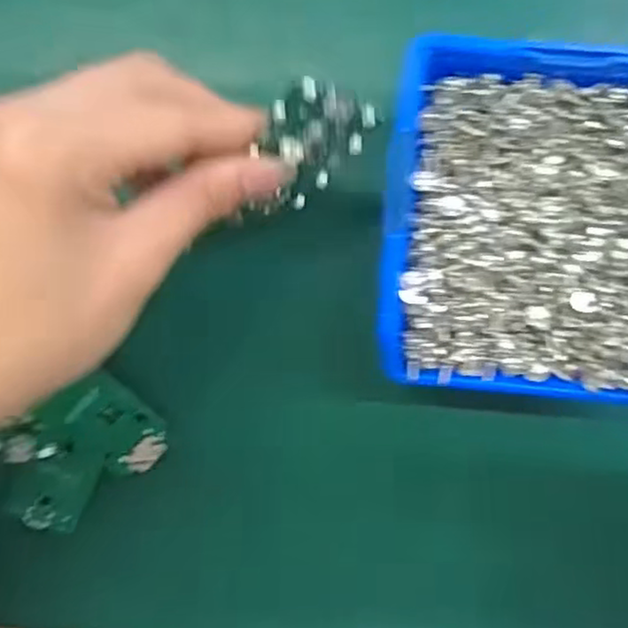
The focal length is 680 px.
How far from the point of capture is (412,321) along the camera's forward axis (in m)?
0.25

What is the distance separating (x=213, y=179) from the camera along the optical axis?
8.60 inches

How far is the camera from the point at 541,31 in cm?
32.0

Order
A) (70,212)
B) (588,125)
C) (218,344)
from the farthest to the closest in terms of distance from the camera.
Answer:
(218,344), (588,125), (70,212)

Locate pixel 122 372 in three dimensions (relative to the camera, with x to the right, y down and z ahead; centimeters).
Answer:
(-8.0, 2.3, 30.3)

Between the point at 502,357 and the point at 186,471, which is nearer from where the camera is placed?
the point at 502,357

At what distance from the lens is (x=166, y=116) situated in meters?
0.20

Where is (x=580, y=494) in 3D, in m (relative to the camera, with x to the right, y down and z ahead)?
(0.132, 0.087, 0.332)

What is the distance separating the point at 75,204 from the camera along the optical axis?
0.628 feet

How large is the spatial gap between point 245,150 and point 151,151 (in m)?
0.04

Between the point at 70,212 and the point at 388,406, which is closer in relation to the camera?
the point at 70,212

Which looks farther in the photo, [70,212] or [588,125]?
[588,125]

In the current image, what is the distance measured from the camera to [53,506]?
0.32 meters

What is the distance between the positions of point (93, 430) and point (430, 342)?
0.15 meters

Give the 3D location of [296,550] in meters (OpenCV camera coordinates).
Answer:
(-0.006, 0.104, 0.317)

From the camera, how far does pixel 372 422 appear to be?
0.34 m

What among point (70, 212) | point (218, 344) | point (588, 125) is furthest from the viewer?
point (218, 344)

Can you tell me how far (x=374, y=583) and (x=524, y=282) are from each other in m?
0.16

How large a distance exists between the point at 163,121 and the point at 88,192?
1.25 inches

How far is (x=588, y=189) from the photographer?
0.784ft

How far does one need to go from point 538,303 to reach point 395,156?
0.255 feet

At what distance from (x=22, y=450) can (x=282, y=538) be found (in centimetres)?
11.6

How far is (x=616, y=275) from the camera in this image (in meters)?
0.24
